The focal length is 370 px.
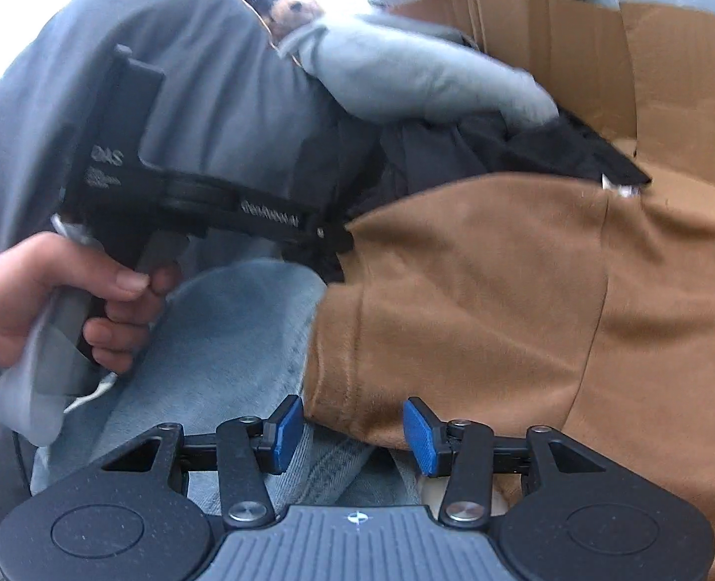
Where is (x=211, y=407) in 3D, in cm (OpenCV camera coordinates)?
(-7.9, 6.2, 18.4)

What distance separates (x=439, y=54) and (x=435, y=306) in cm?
21.9

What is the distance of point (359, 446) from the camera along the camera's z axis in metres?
0.178

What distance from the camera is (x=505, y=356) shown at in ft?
0.638

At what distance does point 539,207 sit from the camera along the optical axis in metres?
0.225

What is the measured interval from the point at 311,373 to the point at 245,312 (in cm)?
7.8

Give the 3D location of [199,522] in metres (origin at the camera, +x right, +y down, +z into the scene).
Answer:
(-0.026, 0.038, 0.049)

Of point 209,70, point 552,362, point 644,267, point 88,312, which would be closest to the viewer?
point 88,312

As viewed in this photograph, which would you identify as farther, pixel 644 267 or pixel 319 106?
pixel 319 106

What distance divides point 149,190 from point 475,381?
183 millimetres

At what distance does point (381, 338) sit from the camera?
0.657 feet

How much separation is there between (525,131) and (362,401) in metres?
0.253

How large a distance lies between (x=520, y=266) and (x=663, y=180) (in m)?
0.344

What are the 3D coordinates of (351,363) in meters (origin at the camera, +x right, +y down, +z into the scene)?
(-0.003, 0.036, 0.183)

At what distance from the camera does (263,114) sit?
321 millimetres

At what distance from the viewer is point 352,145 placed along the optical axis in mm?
329

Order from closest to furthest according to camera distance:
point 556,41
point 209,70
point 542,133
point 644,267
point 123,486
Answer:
point 123,486
point 644,267
point 542,133
point 209,70
point 556,41

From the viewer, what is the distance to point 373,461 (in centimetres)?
18.3

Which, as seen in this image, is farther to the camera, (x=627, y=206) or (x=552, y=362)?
(x=627, y=206)

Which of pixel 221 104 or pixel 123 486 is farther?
pixel 221 104

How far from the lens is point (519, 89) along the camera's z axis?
278mm

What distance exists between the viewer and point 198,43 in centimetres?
28.9

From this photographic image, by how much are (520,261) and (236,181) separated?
24.9cm
